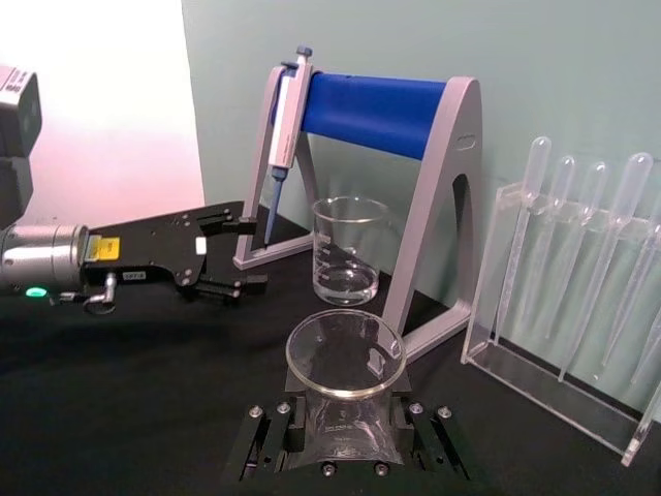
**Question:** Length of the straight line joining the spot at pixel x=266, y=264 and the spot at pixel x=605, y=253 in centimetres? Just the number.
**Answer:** 41.9

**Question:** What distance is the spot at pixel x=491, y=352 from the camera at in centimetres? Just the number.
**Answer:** 42.7

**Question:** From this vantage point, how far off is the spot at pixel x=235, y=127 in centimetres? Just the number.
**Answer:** 84.2

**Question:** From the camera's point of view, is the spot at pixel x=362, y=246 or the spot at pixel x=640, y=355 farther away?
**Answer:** spot at pixel x=362, y=246

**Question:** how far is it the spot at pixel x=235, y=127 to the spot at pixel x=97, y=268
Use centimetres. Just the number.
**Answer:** 58.1

